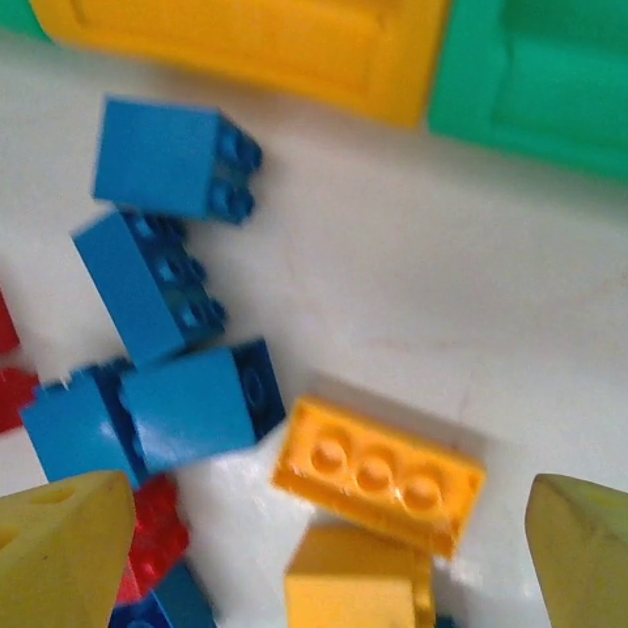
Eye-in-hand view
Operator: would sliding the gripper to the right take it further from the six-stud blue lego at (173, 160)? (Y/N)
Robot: Y
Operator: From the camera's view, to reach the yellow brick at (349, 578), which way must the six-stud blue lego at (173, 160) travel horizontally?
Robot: Right
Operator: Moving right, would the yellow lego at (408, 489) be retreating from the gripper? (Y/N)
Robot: Y
